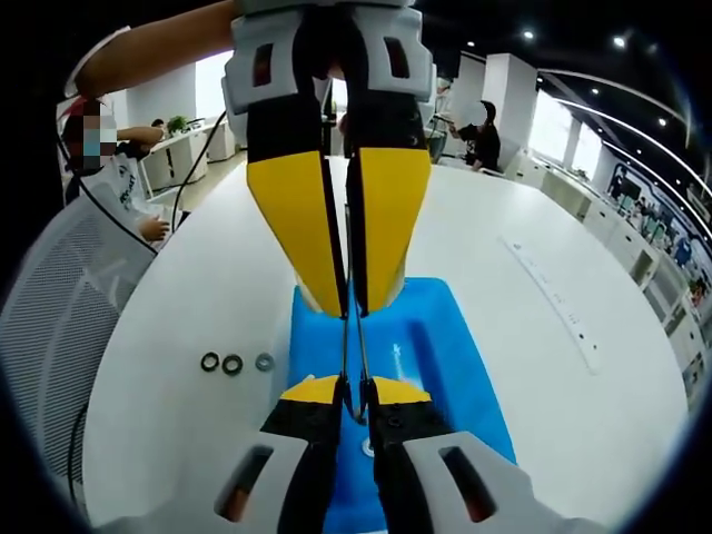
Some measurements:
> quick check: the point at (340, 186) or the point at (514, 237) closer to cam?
the point at (514, 237)
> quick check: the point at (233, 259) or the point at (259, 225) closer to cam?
the point at (233, 259)
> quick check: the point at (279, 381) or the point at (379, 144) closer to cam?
the point at (379, 144)
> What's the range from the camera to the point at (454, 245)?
33.1 cm
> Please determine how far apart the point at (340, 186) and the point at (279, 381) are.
40.4 cm
